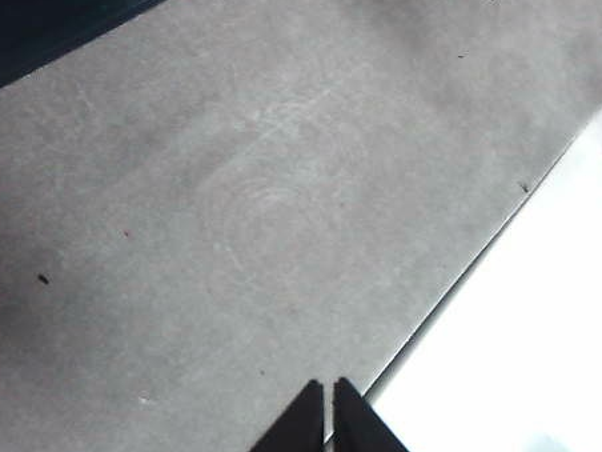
1. Which is at a greater distance from the camera, the spot at pixel (x=67, y=238) or the grey table at (x=253, y=196)?
grey table at (x=253, y=196)
2. If you stretched a string from the spot at pixel (x=520, y=190) straight to the grey table at (x=253, y=196), how long would it be? Report lengths in cm. Number only.
20.4
3. Measure the spot at pixel (x=364, y=146) to the spot at pixel (x=67, y=238), straight line. Report lengths in cm. Number only.
18.5
4. How far is the spot at pixel (x=520, y=190) from where the picture was taken? Report lengths in cm. Number only.
42.8
5. From the camera, how far is the spot at pixel (x=364, y=146)? Report lengths in cm. Number only.
38.3
